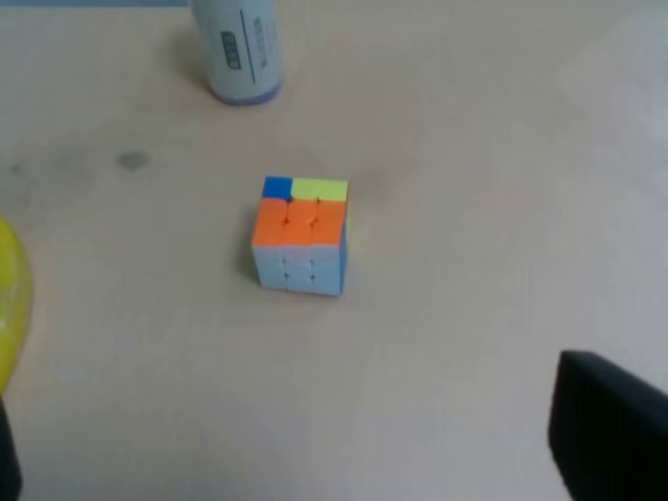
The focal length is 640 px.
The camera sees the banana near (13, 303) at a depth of 40 cm.
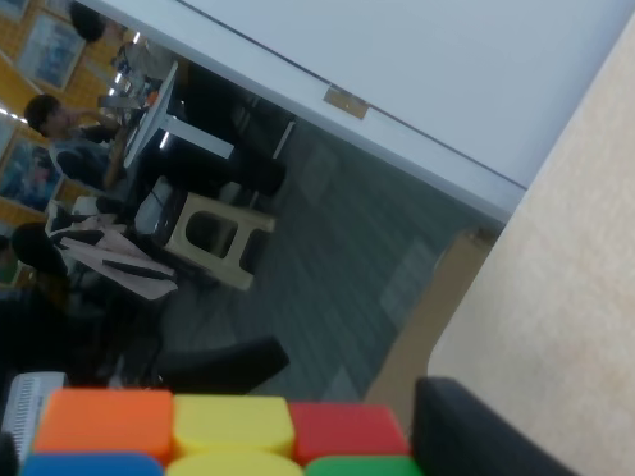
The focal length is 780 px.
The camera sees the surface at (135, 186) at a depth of 332 cm.
